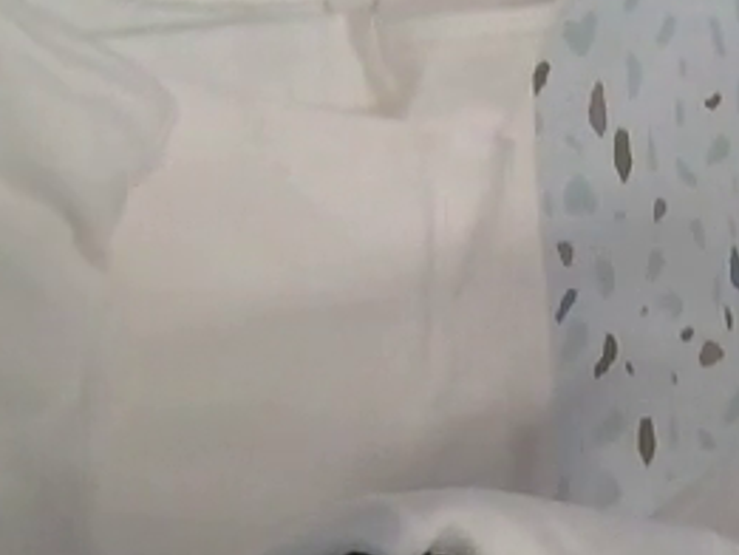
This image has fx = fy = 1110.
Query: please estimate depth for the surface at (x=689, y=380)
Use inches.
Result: 18.8
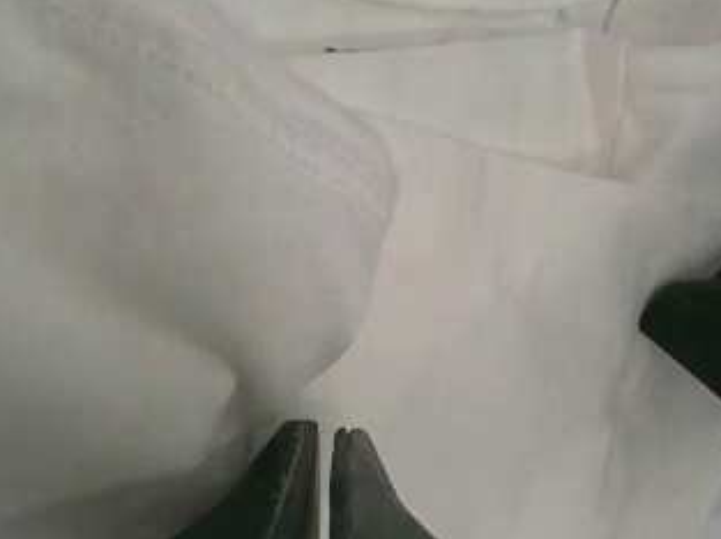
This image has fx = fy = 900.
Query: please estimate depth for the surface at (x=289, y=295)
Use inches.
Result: 5.8
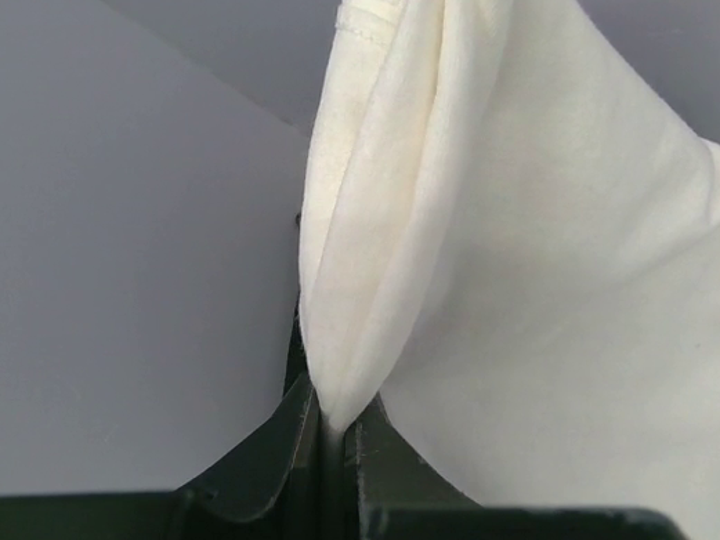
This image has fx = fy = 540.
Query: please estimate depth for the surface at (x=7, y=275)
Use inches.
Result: 9.4
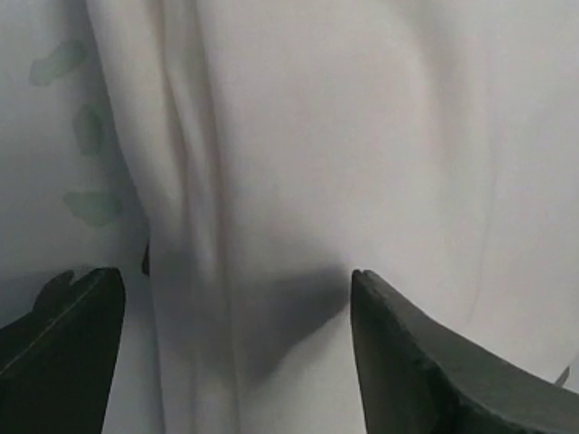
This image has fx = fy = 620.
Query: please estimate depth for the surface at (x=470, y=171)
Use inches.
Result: 7.5
